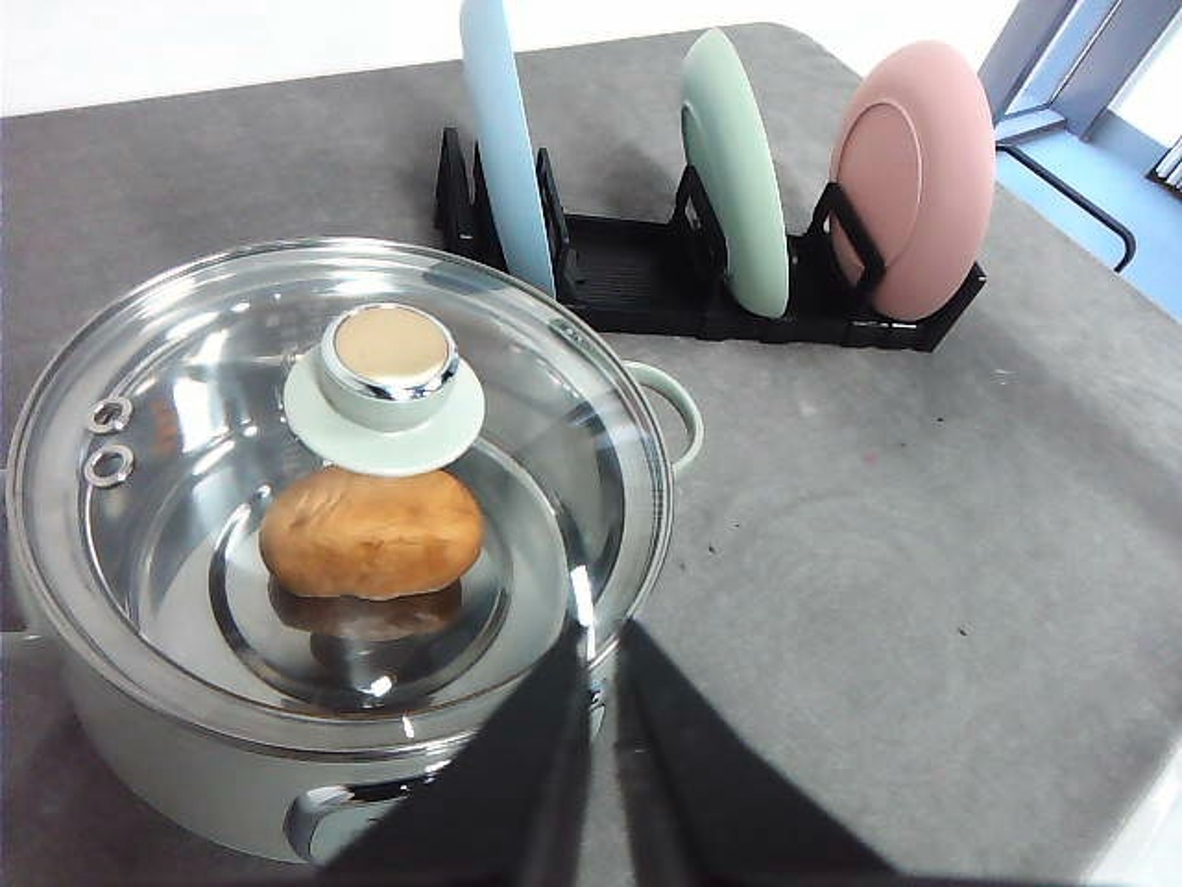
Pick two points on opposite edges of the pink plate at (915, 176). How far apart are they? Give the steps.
Actual span ≈ 19.4 cm
Opposite edges: (912, 43), (912, 320)
Span in pixels = 320 - 43 = 277 px
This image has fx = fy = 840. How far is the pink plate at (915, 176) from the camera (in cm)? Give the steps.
Distance from the camera = focal length × actual span / span in pixels = 840 × 19.4 / 277 = 58.8 cm
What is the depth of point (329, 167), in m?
0.656
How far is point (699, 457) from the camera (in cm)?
56.2
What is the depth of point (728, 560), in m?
0.514
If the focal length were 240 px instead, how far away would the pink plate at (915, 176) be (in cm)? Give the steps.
Distance from the camera = focal length × actual span / span in pixels = 240 × 19.4 / 277 = 16.8 cm
